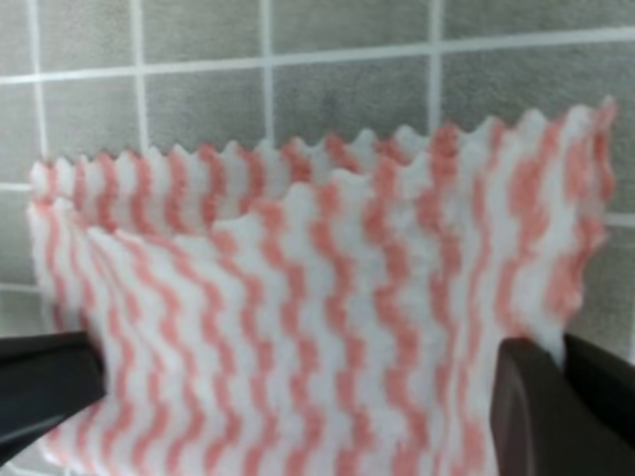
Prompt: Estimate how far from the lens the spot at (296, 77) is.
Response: Approx. 0.168 m

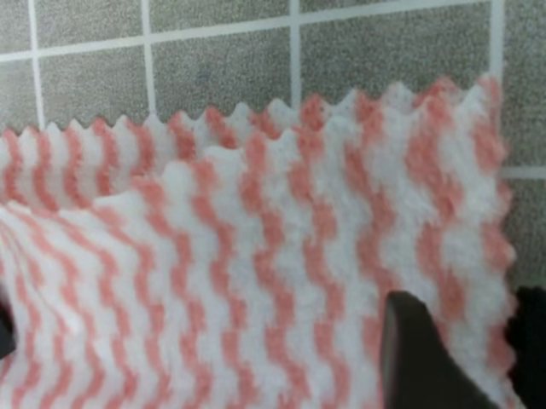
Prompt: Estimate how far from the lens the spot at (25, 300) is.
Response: Approx. 0.192 m

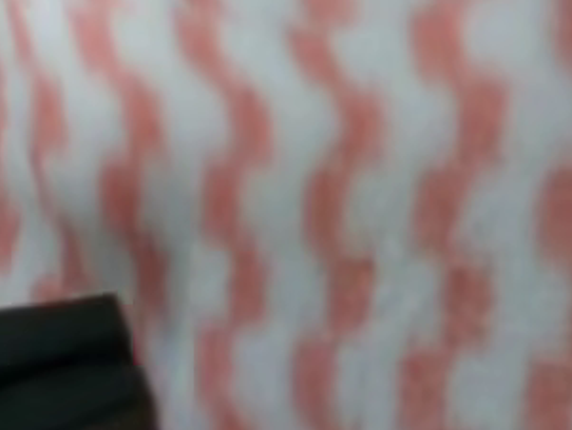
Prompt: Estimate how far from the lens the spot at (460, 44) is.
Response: Approx. 0.137 m

